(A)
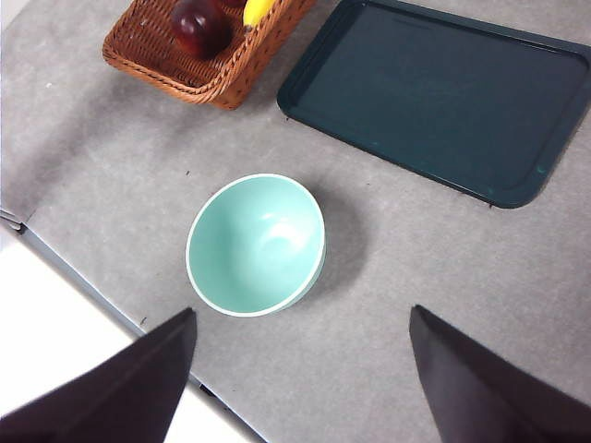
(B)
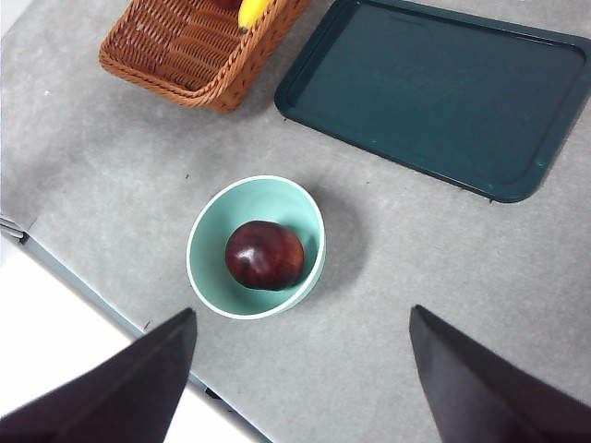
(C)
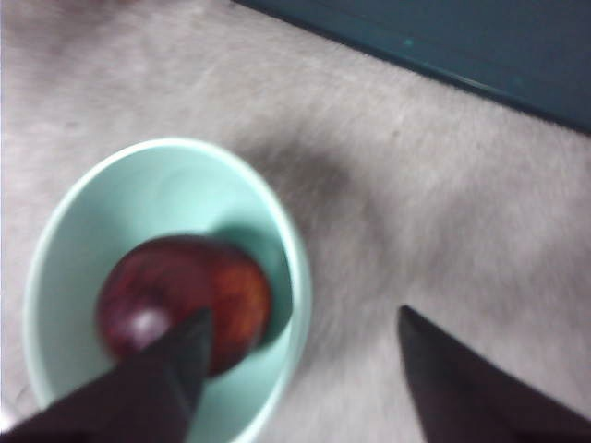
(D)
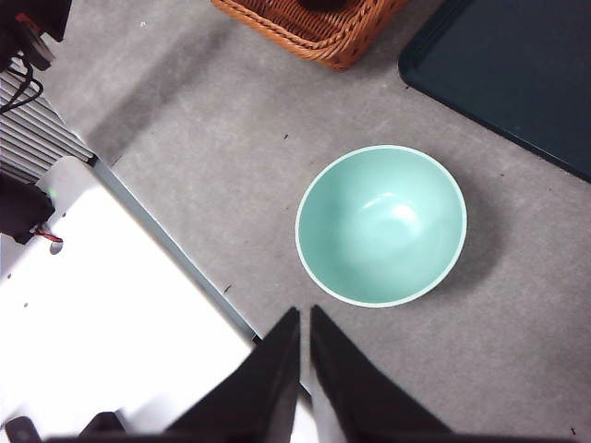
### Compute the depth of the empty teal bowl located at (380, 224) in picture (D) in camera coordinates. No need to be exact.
35 centimetres

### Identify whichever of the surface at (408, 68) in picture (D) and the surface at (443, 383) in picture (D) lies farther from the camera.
the surface at (408, 68) in picture (D)

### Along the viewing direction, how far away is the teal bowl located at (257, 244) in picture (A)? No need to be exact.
39 centimetres

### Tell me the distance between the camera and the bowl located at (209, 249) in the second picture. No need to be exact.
36 centimetres

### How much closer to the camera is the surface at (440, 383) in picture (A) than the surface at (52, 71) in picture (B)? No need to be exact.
50 centimetres

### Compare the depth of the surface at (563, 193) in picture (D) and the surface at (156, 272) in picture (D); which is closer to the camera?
the surface at (563, 193) in picture (D)

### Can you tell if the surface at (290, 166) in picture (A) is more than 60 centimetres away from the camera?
no

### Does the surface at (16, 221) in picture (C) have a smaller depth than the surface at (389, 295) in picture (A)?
yes

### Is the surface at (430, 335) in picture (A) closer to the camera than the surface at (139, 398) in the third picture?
no

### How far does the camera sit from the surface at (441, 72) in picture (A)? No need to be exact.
40 centimetres

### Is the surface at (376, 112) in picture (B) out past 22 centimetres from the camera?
yes

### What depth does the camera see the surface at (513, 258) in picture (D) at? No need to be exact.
31 centimetres

